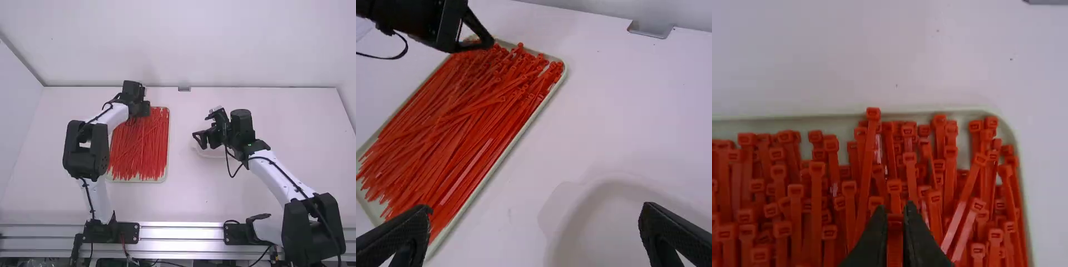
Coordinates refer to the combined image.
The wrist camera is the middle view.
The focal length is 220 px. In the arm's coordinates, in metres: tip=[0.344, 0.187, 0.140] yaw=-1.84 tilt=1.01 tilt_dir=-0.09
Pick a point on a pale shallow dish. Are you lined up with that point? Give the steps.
Pale shallow dish: pixel (590, 189)
Spot straight below the gripper: (580, 243)
Offset right in the picture ≈ 0.020 m
Offset up in the picture ≈ 0.048 m
Picture right, in the arm's axes = (cos(yaw), sin(yaw)) = (cos(-1.84), sin(-1.84)) = (-0.266, -0.964)
Picture up, in the arm's axes = (-sin(yaw), cos(yaw)) = (0.964, -0.266)
Move = offset right * picture right + offset up * picture up = 0.020 * (-0.266, -0.964) + 0.048 * (0.964, -0.266) = (0.041, -0.032) m
Target = tip + move = (0.344, 0.187) + (0.041, -0.032) = (0.385, 0.155) m
Distance to move = sqrt(0.041^2 + (-0.032)^2) = 0.052 m
Lined up (within 0.02 m)? 0.052 >= 0.02, so no
